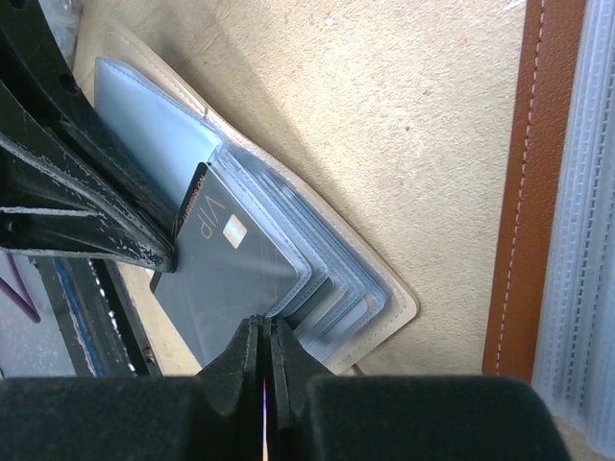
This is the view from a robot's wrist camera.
If the gripper needs to retreat from the brown wallet at (553,18), does it go right or left from the camera's viewpoint?
[A] right
[B] left
B

If x increases rightward in the image, is the image x of the dark grey card at (234,278) minus the image x of the brown wallet at (553,18) negative or positive?
[A] negative
[B] positive
A

Flicking between left and right images of a stereo camera here, which would appear to jump less: the dark grey card at (234,278) or the brown wallet at (553,18)?
[A] the brown wallet
[B] the dark grey card
B

Compared with the brown wallet at (553,18), does the dark grey card at (234,278) need the focus ring turned more toward minimum focus?
[A] no
[B] yes
A

